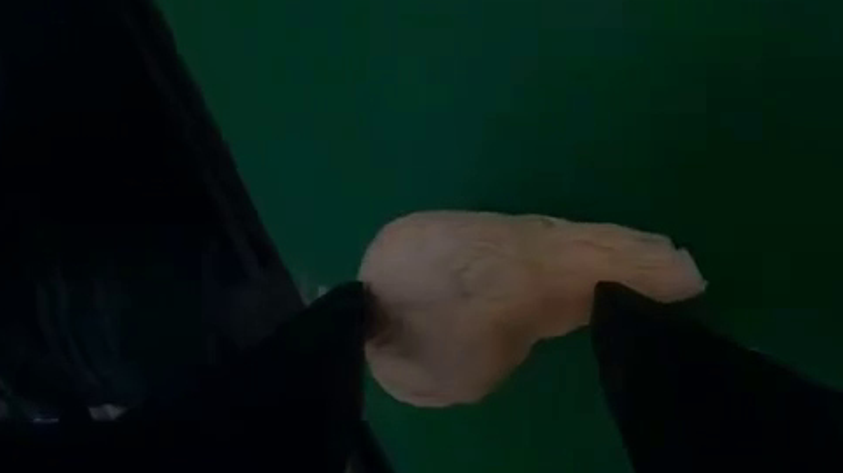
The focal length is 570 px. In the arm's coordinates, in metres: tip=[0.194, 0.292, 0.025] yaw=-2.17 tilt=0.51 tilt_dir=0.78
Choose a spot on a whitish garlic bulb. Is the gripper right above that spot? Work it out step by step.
Whitish garlic bulb: pixel (482, 279)
Where the gripper would land: (486, 303)
Error right in the picture ≈ -0.001 m
Error up in the picture ≈ 0.004 m
Picture right, in the arm's axes = (cos(yaw), sin(yaw)) = (cos(-2.17), sin(-2.17)) = (-0.564, -0.826)
Picture up, in the arm's axes = (-sin(yaw), cos(yaw)) = (0.826, -0.564)
Move = error right · picture right + error up · picture up = -0.001 · (-0.564, -0.826) + 0.004 · (0.826, -0.564) = (0.004, -0.001) m
Target = tip + move = (0.194, 0.292) + (0.004, -0.001) = (0.198, 0.291) m
Distance to move = √(0.004² + (-0.001)²) = 0.004 m
Lined up (within 0.02 m)? 0.004 < 0.02, so yes
